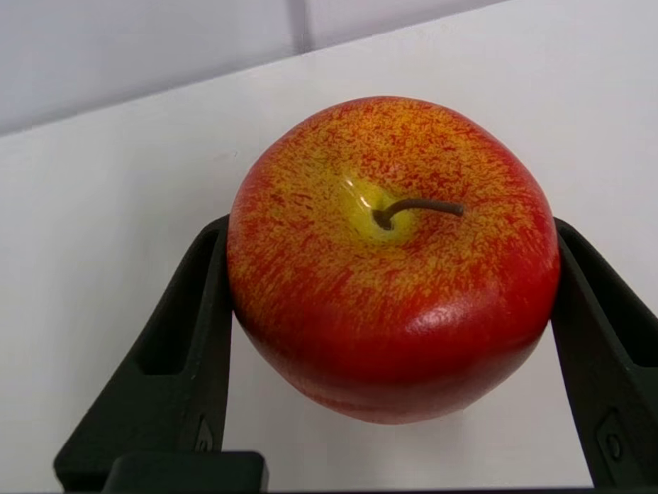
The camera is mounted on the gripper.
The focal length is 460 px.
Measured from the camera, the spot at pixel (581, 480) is 15.4 cm away.
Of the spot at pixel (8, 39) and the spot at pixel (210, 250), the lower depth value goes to the spot at pixel (210, 250).
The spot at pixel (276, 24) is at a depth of 24.9 cm.
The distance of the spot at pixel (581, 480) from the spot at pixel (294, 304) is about 13.8 cm.
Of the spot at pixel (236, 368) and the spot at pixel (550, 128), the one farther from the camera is the spot at pixel (550, 128).
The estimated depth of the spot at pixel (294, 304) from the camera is 8.4 cm.
